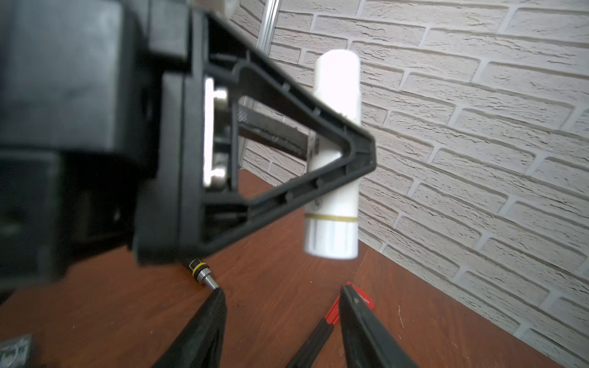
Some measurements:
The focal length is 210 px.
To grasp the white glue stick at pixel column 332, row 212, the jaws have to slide right.
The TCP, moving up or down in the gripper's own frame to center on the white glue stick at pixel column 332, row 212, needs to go 3.6 centimeters up.
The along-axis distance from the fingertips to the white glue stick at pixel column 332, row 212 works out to 1.1 centimeters.
